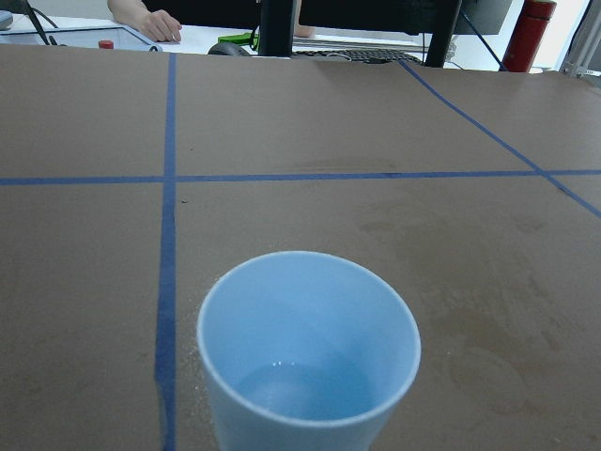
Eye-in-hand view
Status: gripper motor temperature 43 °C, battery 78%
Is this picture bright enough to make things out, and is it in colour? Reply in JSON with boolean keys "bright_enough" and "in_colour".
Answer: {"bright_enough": true, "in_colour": true}
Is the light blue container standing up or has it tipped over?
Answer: It is standing upright with its open top facing up.
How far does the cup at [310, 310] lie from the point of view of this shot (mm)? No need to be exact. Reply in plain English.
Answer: From the viewpoint of this photo, the cup at [310, 310] is 198 mm away.
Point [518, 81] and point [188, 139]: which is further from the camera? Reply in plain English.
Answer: Comparing point [518, 81] with point [188, 139], the object at greater depth is point [518, 81].
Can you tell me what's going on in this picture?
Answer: A pale blue cup sits on a brown surface marked with blue lines, with a desk, a keyboard and part of a person's arm in the background.
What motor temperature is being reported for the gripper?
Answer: 43 °C
